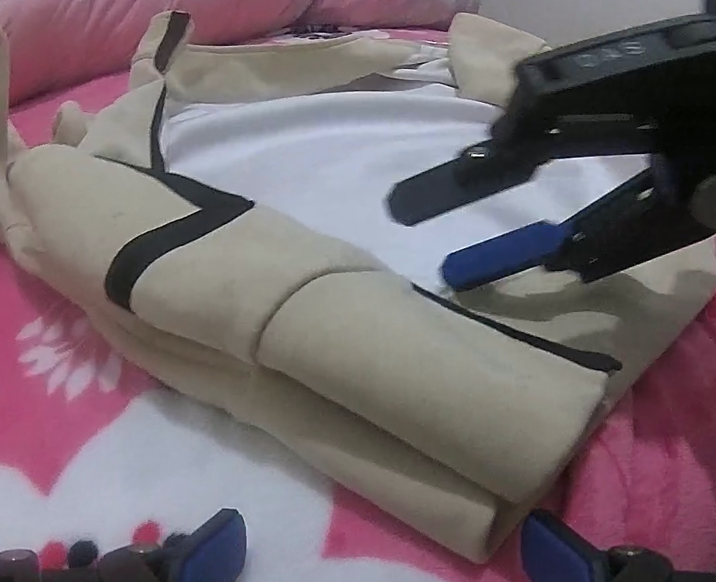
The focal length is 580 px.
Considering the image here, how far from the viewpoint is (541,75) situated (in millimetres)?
180

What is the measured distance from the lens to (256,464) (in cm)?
19.9

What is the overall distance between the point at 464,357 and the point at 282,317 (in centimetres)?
5.6

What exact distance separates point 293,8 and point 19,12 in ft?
1.425

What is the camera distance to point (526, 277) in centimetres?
29.5

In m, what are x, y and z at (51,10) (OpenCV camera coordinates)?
(-0.357, -0.345, 0.564)

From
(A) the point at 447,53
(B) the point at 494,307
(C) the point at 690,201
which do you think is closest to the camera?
(C) the point at 690,201

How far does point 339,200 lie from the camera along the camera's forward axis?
0.362 m

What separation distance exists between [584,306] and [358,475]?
0.157m

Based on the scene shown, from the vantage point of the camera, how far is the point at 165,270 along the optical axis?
0.617 feet

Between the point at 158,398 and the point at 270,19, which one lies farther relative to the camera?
the point at 270,19

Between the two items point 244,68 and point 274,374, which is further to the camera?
point 244,68

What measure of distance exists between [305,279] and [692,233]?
0.163 metres

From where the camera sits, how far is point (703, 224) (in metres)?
0.203

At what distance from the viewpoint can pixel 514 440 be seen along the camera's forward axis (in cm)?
15.4

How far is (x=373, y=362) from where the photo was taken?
0.547 feet

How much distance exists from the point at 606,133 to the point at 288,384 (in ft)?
0.454

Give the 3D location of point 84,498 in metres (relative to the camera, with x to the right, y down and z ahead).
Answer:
(-0.097, 0.069, 0.180)

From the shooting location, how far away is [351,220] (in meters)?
0.340

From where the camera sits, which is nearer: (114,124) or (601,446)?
(601,446)

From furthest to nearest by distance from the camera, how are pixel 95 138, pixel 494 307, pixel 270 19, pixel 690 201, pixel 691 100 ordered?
1. pixel 270 19
2. pixel 95 138
3. pixel 494 307
4. pixel 690 201
5. pixel 691 100

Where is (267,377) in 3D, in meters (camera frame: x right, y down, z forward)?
(-0.031, 0.029, 0.193)

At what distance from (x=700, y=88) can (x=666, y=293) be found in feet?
0.502
